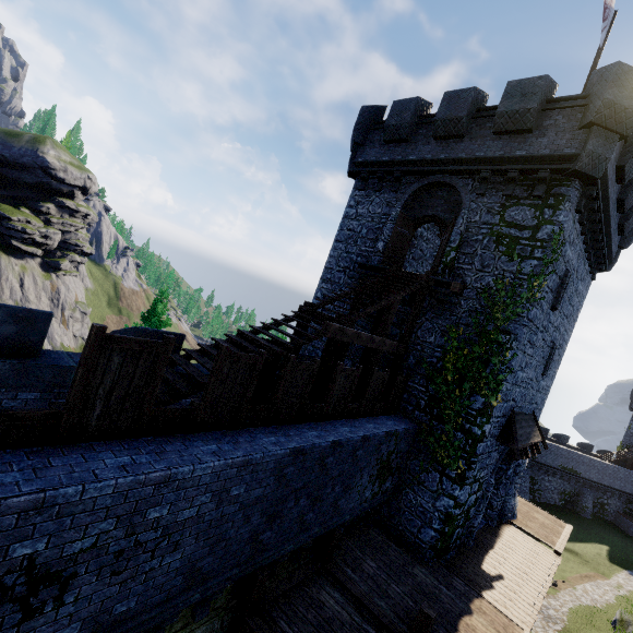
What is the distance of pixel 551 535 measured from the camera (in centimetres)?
1713

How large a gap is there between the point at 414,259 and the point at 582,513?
42.0 meters

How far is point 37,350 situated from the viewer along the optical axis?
7.18 meters

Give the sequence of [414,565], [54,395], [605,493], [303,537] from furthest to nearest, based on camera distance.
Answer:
[605,493], [414,565], [303,537], [54,395]

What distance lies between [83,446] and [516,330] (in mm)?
12124

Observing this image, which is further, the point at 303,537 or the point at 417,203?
the point at 417,203

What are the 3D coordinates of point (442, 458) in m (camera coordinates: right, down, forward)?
(4.50, 5.05, 12.17)

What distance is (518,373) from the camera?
12.6 m

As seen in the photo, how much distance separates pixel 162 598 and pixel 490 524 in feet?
52.4

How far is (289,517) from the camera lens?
7918mm

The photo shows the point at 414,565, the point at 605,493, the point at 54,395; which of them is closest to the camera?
the point at 54,395

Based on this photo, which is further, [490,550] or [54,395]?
[490,550]

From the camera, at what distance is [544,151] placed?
11730mm

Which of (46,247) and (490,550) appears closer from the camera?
(490,550)

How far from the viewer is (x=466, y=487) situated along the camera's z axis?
11874mm

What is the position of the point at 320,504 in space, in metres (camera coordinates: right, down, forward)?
(0.13, 4.80, 8.84)

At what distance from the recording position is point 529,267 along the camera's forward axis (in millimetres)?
11674

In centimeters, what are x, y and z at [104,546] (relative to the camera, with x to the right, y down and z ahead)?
(-277, 302, 465)

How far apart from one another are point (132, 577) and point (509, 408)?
12.8 metres

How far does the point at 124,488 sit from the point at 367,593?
8145 millimetres

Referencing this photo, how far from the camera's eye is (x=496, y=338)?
1181 centimetres

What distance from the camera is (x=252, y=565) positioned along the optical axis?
7.58 metres

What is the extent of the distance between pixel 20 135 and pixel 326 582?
9046 centimetres
